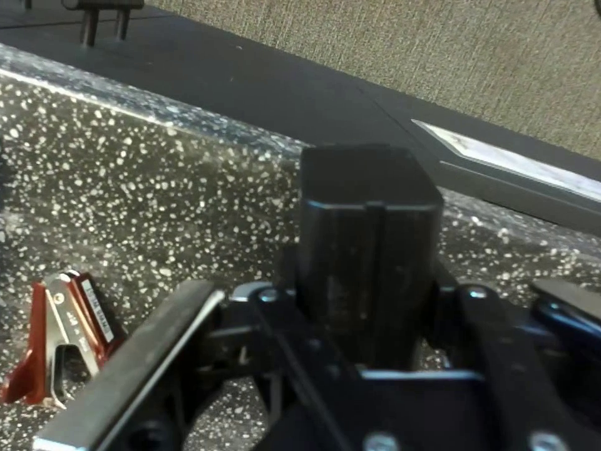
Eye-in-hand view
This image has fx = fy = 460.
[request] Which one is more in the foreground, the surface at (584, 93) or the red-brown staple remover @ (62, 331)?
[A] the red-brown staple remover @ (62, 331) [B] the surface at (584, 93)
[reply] A
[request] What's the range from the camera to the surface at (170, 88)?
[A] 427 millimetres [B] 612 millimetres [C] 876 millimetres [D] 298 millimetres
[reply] D
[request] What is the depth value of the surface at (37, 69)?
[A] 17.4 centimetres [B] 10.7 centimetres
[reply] A
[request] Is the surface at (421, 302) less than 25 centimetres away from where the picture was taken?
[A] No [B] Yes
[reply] B
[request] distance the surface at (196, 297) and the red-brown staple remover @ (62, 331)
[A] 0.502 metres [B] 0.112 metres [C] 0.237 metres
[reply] B
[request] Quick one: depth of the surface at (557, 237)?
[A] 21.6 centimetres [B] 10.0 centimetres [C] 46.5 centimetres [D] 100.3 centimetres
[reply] A
